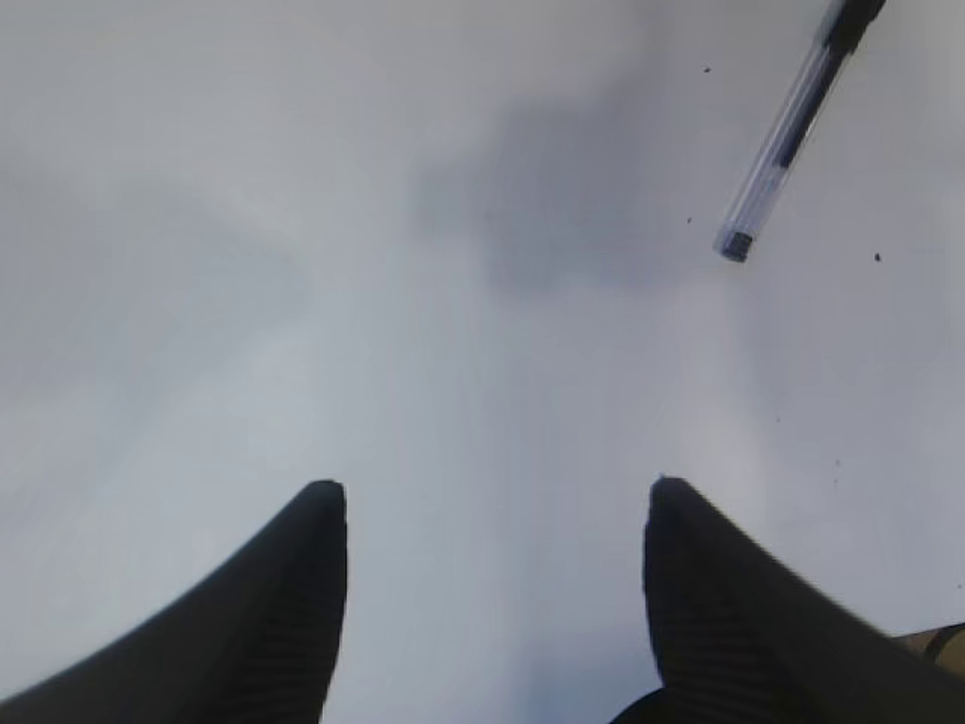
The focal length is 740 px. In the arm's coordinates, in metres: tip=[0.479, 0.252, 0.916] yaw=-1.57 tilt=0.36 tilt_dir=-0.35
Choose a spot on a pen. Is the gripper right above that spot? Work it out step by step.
Pen: at (830, 56)
Spot straight below the gripper: (440, 414)
Error right in the picture ≈ 0.138 m
Error up in the picture ≈ 0.128 m
Picture right, in the arm's axes = (cos(yaw), sin(yaw)) = (cos(-1.57), sin(-1.57)) = (0.001, -1.000)
Picture up, in the arm's axes = (-sin(yaw), cos(yaw)) = (1.000, 0.001)
Move = error right × picture right + error up × picture up = 0.138 × (0.001, -1.000) + 0.128 × (1.000, 0.001) = (0.128, -0.138) m
Goal = tip + move = (0.479, 0.252) + (0.128, -0.138) = (0.607, 0.114) m
Length of the move = √(0.128² + (-0.138)²) = 0.188 m
Lined up (within 0.02 m)? 0.188 ≥ 0.02, so no
